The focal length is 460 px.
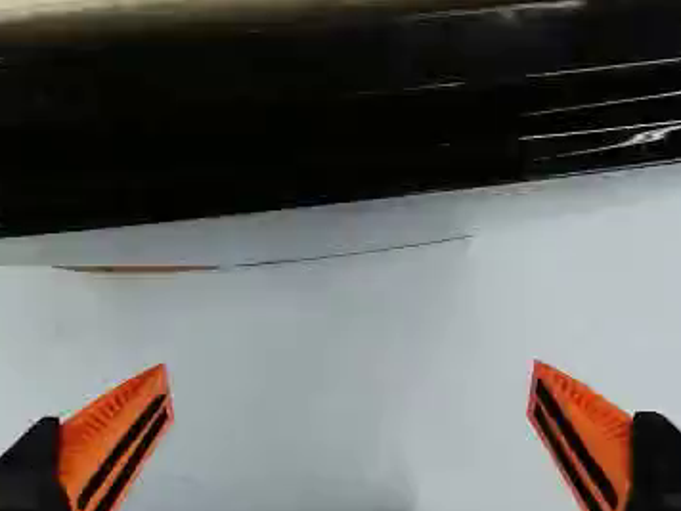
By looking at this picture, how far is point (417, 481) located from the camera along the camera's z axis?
89.5cm

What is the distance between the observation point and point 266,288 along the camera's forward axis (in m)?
0.900

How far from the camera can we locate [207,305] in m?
0.895

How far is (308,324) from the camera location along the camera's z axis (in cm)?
90.1

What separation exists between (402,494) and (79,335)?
70.9 centimetres

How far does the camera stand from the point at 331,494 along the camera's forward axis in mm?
889

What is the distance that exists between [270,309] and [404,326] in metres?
0.267

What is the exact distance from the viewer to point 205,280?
89.2 centimetres

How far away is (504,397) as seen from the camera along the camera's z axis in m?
0.904

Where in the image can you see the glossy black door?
[347,113]

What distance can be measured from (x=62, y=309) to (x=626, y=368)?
1.128 metres

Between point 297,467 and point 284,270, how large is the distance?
39.1cm

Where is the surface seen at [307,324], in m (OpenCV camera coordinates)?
(-0.065, 0.138, 0.900)

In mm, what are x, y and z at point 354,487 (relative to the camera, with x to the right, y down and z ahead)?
(30, 463, 891)

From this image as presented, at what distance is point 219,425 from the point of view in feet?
2.911
